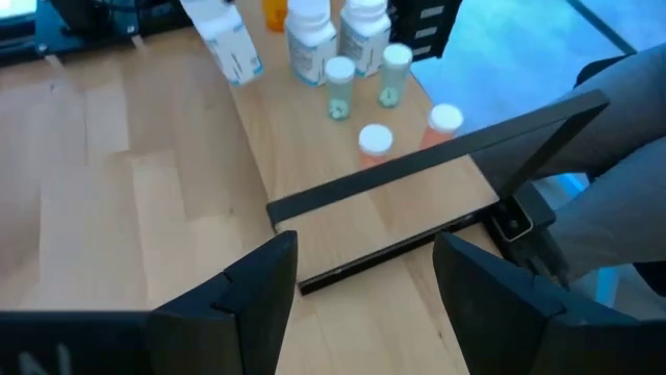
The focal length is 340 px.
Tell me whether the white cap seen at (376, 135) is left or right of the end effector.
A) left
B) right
B
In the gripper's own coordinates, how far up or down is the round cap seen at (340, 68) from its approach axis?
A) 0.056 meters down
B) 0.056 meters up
B
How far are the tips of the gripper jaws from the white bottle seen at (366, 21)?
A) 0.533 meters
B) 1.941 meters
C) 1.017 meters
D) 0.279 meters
D
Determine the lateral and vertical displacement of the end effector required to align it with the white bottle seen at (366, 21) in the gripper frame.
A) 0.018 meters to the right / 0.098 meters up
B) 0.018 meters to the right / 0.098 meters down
A
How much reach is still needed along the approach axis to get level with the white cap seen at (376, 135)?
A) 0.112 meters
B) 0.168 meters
B
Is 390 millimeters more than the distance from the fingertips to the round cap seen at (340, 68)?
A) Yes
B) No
A
